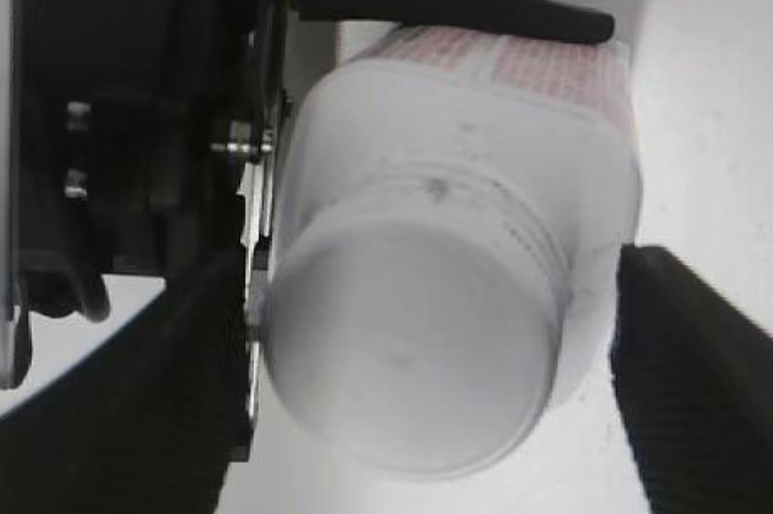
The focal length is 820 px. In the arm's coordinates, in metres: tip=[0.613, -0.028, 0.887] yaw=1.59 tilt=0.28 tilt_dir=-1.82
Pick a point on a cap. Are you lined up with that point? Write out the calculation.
Cap: at (411, 344)
Going straight down, the gripper lands at: (432, 309)
Gap right in the picture ≈ 0.002 m
Gap up in the picture ≈ 0.008 m (measured in the arm's xy plane; from this camera angle, the point appears below the landing spot)
Picture right, in the arm's axes = (cos(yaw), sin(yaw)) = (cos(1.59), sin(1.59)) = (-0.019, 1.000)
Picture up, in the arm's axes = (-sin(yaw), cos(yaw)) = (-1.000, -0.019)
Move = gap right × picture right + gap up × picture up = 0.002 × (-0.019, 1.000) + 0.008 × (-1.000, -0.019) = (-0.008, 0.002) m
New position = tip + move = (0.613, -0.028) + (-0.008, 0.002) = (0.605, -0.026) m
Distance to move = √((-0.008)² + 0.002²) = 0.008 m
Lined up (within 0.02 m)? 0.008 < 0.02, so yes
